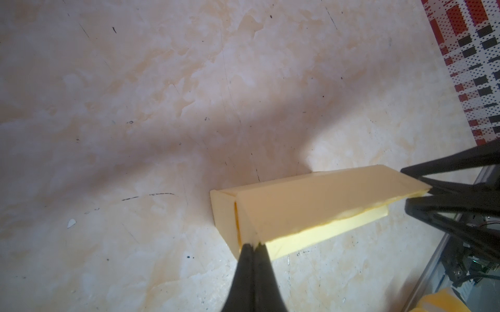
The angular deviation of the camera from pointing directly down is 21°.
